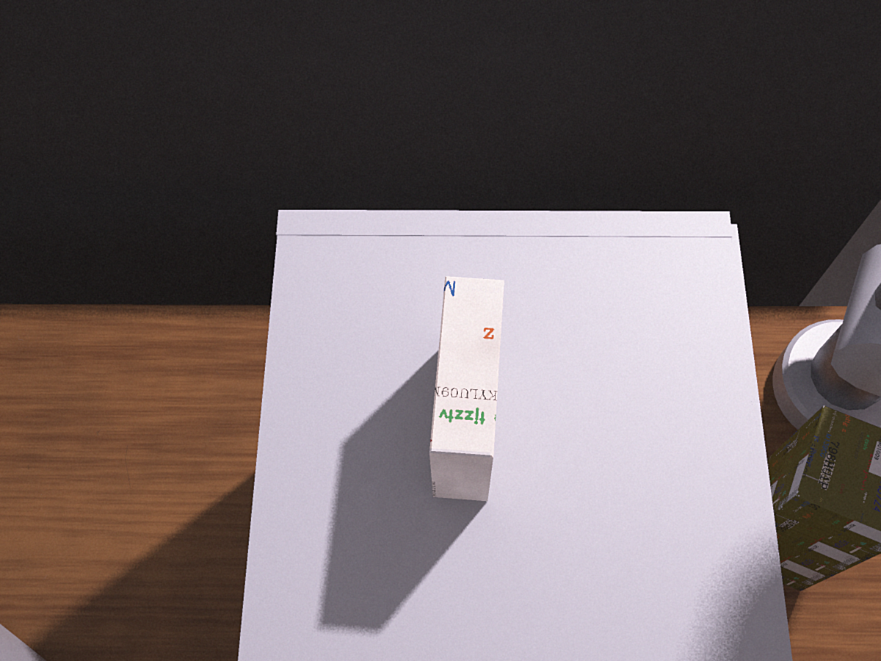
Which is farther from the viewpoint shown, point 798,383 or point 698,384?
point 798,383

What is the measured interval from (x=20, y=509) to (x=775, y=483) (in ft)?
1.99

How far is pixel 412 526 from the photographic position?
1.536 feet

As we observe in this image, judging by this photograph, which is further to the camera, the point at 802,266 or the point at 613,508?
the point at 802,266

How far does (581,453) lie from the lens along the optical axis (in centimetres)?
48.2

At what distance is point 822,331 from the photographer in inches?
32.69

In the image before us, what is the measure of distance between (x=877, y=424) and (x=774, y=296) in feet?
1.17

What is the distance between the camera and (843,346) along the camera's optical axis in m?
0.69

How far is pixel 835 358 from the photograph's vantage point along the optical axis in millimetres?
711

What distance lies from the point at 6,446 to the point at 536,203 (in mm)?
534

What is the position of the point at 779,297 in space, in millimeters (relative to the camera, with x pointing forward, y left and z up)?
(1134, -399, 39)

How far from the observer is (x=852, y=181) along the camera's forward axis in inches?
35.60

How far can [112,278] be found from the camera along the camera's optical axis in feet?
3.63

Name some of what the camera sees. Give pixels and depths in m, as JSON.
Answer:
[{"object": "box", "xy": [827, 497], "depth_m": 0.606}]

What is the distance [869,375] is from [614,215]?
0.30 m

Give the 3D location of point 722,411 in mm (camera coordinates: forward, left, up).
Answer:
(489, -143, -41)

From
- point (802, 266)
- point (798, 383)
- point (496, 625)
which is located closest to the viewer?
point (496, 625)

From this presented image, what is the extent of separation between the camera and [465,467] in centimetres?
42.0
